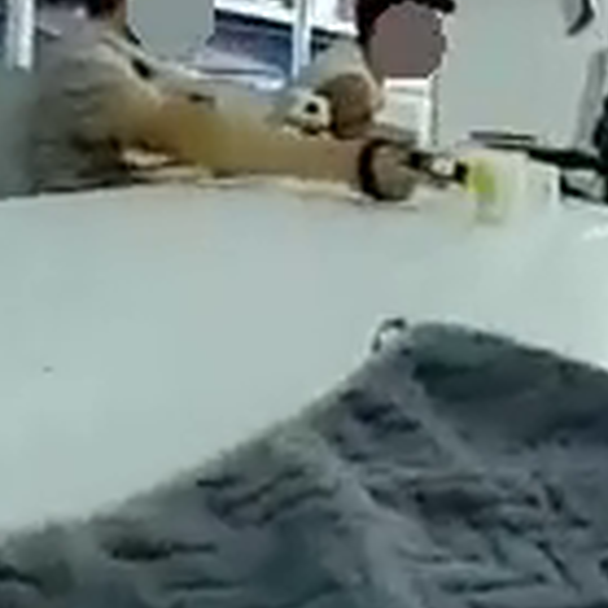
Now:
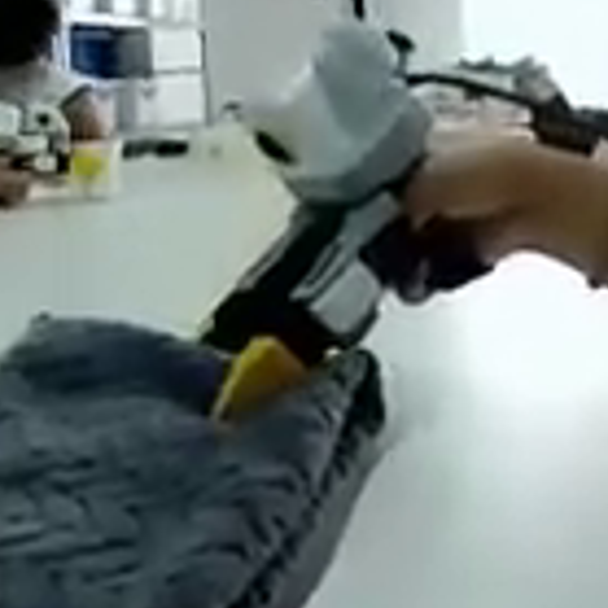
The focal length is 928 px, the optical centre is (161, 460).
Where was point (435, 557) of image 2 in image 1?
out of view
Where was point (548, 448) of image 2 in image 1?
out of view
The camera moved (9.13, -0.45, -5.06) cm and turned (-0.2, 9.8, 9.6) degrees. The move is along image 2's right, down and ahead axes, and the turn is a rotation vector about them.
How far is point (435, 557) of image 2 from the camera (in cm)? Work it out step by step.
Same point in image 1: out of view, so can't triangulate
Depth by eye ≈ 32.2 cm
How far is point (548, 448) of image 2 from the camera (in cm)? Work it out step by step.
Same point in image 1: out of view, so can't triangulate
Depth by eye ≈ 40.7 cm
